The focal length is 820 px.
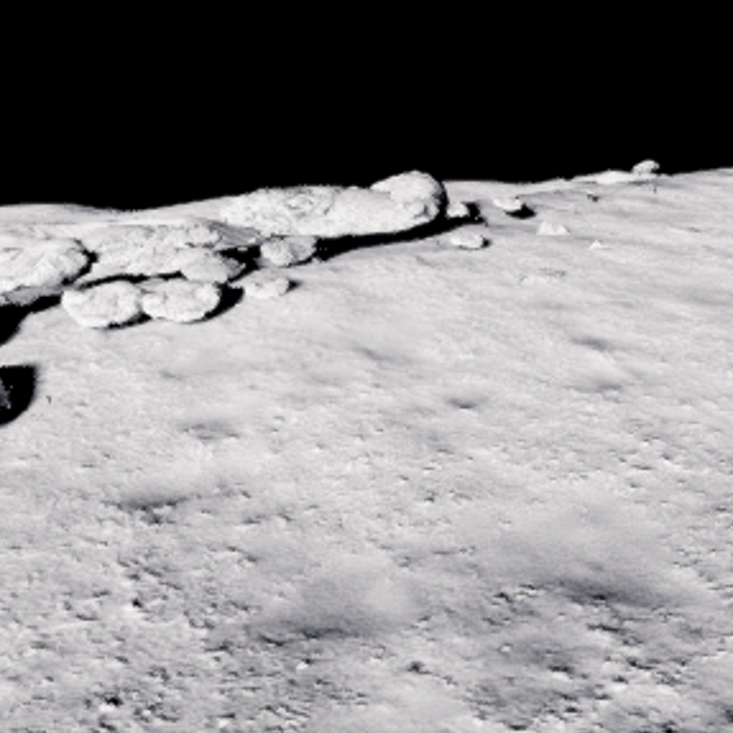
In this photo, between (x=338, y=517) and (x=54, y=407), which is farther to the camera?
(x=54, y=407)

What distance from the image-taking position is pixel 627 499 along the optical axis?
6.19 metres

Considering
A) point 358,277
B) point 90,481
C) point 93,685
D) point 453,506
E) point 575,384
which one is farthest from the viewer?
point 358,277

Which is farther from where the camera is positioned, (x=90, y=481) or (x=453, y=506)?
(x=90, y=481)

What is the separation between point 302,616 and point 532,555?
61.3 inches

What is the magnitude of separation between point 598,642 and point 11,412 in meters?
6.06

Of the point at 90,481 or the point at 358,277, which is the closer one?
the point at 90,481

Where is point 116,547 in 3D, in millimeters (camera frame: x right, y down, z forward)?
(-1640, 1234, 6224)

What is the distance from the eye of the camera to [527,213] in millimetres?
14846

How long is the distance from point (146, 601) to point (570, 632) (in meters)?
2.64

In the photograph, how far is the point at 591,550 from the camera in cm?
556

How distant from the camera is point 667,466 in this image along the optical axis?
6570mm

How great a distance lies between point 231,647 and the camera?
5033mm

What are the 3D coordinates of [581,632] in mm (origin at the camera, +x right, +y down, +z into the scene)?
(1282, 1565, 4758)

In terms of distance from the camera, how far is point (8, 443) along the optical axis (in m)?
7.97

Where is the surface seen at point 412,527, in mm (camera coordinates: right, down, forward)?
(382, 1171, 6120)

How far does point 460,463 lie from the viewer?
6.83m

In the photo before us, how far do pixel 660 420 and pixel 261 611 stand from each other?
3952mm

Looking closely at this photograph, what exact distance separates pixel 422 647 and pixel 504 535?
4.42 feet

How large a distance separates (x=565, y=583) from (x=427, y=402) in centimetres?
288

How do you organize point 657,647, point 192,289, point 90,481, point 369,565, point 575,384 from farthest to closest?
point 192,289 → point 575,384 → point 90,481 → point 369,565 → point 657,647

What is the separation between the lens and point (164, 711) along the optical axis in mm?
4576

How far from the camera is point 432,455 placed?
696 centimetres
